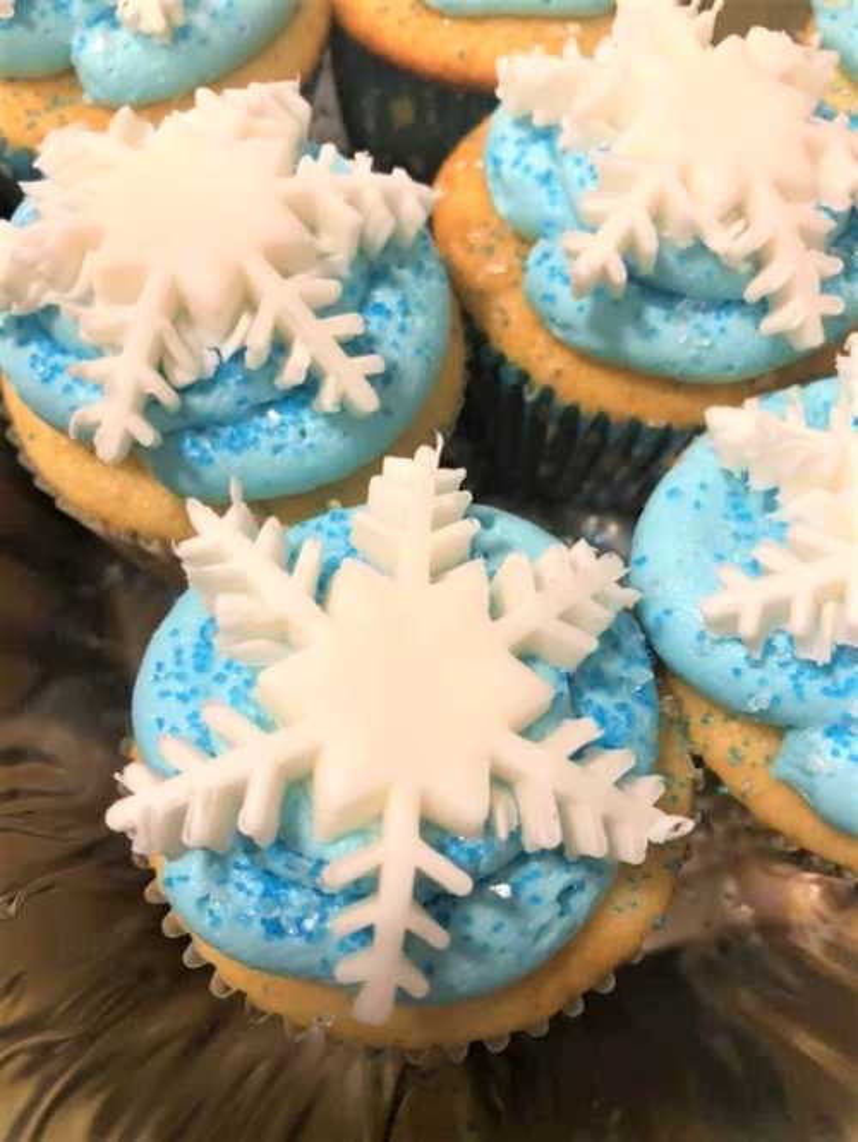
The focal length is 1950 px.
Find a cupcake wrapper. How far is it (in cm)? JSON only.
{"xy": [321, 1026], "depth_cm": 23.9}
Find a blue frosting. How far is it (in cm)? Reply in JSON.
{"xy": [289, 870], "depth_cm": 22.3}
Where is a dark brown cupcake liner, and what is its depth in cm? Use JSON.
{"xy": [558, 441], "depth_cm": 30.1}
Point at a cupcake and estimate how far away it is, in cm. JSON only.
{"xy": [405, 765], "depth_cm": 21.7}
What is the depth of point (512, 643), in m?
0.225
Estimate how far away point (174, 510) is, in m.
0.267
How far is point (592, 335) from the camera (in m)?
0.271
